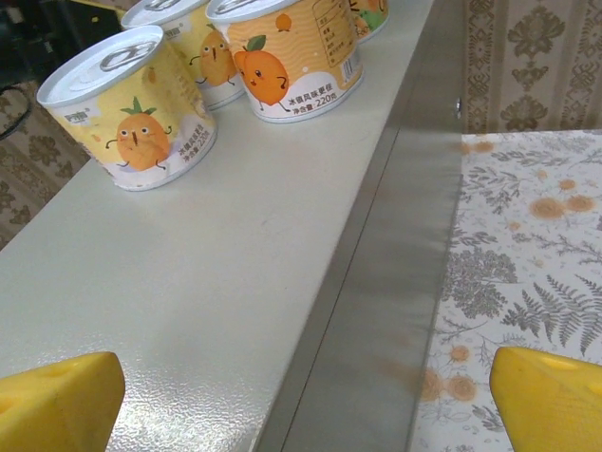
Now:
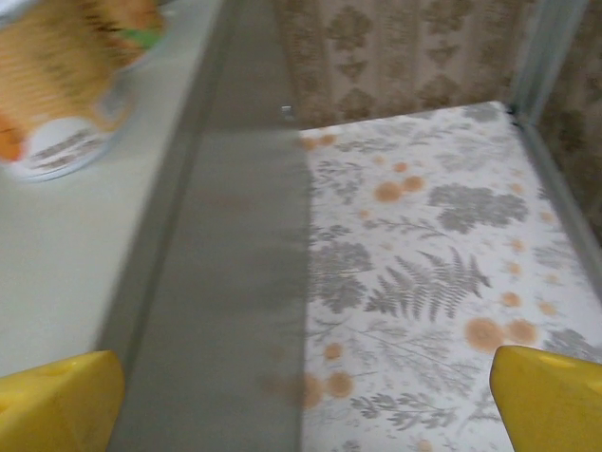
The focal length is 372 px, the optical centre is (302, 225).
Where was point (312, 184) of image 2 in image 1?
[462, 188]
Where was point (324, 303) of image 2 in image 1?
[457, 305]
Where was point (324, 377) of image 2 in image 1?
[446, 376]
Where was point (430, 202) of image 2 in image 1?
[599, 226]
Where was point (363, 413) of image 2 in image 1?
[483, 423]
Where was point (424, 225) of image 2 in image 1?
[588, 249]
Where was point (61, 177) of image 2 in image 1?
[300, 121]
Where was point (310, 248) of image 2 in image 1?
[451, 249]
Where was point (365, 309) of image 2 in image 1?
[501, 320]
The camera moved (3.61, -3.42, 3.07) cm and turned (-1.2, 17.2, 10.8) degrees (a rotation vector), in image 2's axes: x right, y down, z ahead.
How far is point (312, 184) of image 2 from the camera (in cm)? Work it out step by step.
In image 1: (462, 188)
Lens distortion: small
Corrected for the turn = (462, 188) rotated by (1.2, -17.2, -10.8) degrees = (333, 166)
Disparity in x = 333 - 312 = 21 px
Pixels from centre = 333 - 302 = 31 px
Depth = (focal length · move right - pixels from centre · move ahead) / disparity = (372 · 3.61 - 31 · 3.07) / 21 = (1342.92 - 95.17) / 21 = 1247.75 / 21 = 59.4 cm
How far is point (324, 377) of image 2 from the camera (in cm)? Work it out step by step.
In image 1: (446, 376)
Lens distortion: small
Corrected for the turn = (446, 376) rotated by (1.2, -17.2, -10.8) degrees = (350, 339)
Disparity in y = 339 - 377 = -38 px
Pixels from centre = 339 - 225 = 114 px
Depth = (focal length · move down - pixels from centre · move ahead) / disparity = (372 · (-3.42) - 114 · 3.07) / (-38) = (-1272.24 - 349.98) / (-38) = -1622.22 / (-38) = 42.7 cm
